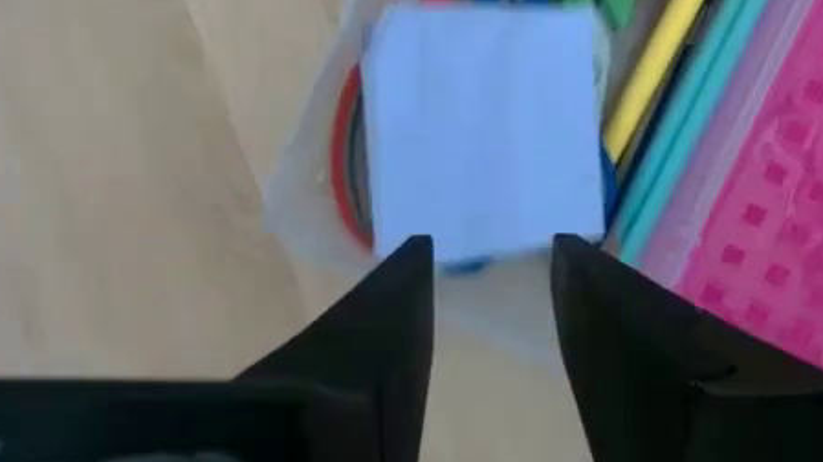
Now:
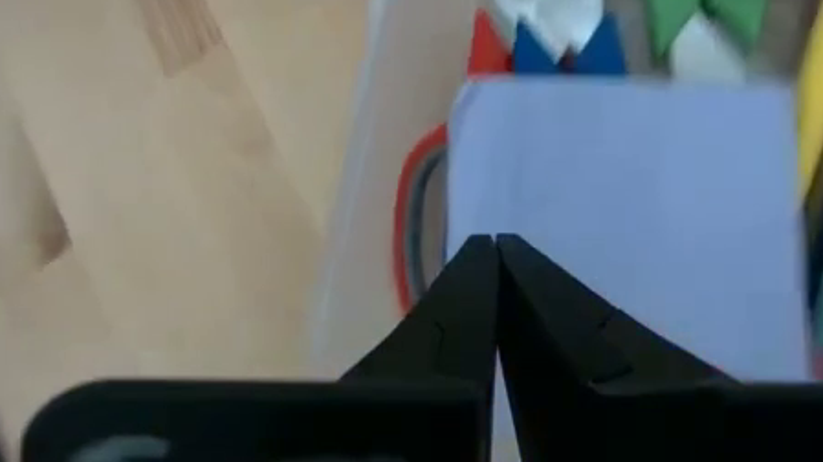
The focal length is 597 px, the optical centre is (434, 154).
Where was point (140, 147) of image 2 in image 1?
[53, 33]
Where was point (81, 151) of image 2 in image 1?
out of view
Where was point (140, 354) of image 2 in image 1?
[33, 231]
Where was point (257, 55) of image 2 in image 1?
out of view
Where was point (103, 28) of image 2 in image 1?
out of view
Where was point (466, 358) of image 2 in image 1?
on the gripper
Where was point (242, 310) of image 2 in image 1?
[154, 196]
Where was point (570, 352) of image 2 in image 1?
on the gripper
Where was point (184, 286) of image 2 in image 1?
[92, 170]
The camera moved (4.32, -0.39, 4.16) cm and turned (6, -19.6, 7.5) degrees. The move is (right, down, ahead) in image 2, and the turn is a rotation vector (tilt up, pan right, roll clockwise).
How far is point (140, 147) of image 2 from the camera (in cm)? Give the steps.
Same point in image 1: (53, 33)
Lens distortion: small
Without the rotation = (53, 33) rotated by (-6, 19.6, -7.5) degrees = (292, 140)
Disparity in x = 292 - 140 = 152 px
Pixels from centre = 292 - 434 = -142 px
Depth = (focal length · move right - pixels from centre · move ahead) / disparity = (597 · 4.32 - (-142) · 4.16) / 152 = (2579.04 - (-590.72)) / 152 = 3169.76 / 152 = 20.9 cm
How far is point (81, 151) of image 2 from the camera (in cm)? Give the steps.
Same point in image 1: out of view, so can't triangulate
Depth by eye ≈ 21.8 cm
